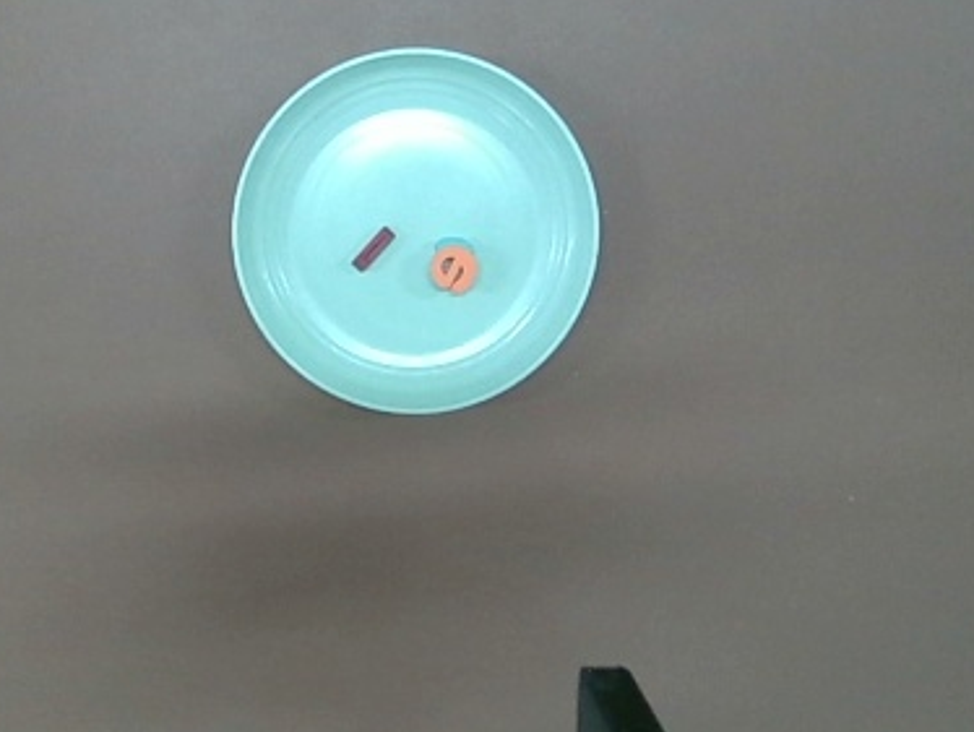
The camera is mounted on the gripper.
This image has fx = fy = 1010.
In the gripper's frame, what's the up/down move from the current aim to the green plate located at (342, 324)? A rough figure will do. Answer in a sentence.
Offset is 2 centimetres up.

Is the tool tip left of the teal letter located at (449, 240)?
Yes

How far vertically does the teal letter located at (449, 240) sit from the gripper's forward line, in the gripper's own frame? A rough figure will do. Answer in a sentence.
Offset is 6 centimetres up.

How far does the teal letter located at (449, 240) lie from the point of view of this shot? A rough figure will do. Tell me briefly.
Around 56 centimetres.

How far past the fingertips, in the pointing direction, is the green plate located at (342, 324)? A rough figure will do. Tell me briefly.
Close to 41 centimetres.

